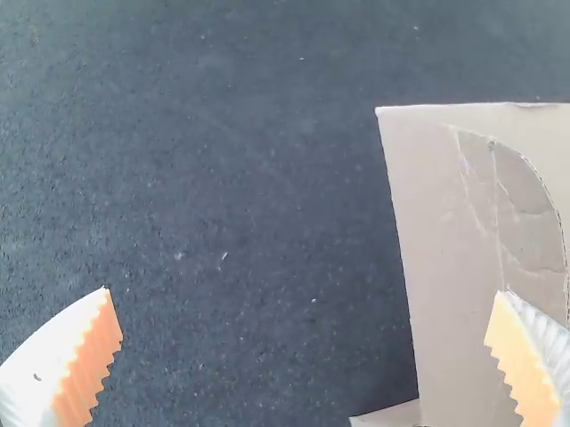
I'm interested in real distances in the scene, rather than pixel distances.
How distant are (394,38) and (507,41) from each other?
0.121m

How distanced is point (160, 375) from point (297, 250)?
0.353ft

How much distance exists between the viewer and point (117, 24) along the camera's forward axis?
0.318m

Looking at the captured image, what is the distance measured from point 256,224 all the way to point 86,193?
0.108 meters

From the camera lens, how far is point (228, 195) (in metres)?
0.289

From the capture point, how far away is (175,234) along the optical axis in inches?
10.83

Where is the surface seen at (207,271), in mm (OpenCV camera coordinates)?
(-56, 28, 272)

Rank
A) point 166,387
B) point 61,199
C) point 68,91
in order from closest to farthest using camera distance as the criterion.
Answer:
point 166,387 < point 61,199 < point 68,91

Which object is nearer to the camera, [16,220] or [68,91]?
[16,220]

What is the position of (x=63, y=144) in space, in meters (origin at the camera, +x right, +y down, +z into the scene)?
(-0.158, -0.051, 0.279)

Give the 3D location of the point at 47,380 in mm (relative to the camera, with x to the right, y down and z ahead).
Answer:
(-55, 33, 84)

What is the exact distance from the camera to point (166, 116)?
11.80 inches

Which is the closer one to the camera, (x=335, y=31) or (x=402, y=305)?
(x=402, y=305)

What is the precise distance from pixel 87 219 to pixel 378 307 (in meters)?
0.181

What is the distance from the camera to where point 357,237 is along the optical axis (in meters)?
0.296

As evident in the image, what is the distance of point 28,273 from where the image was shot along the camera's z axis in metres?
0.248

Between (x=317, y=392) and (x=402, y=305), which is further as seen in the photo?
(x=402, y=305)

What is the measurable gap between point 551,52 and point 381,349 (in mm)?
335

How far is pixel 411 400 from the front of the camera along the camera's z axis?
0.267 m

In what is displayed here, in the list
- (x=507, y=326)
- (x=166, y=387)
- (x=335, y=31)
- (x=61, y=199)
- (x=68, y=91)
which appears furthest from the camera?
(x=335, y=31)

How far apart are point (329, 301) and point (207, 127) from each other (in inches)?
5.18

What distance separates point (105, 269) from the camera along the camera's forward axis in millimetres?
260

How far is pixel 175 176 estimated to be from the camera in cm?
28.7
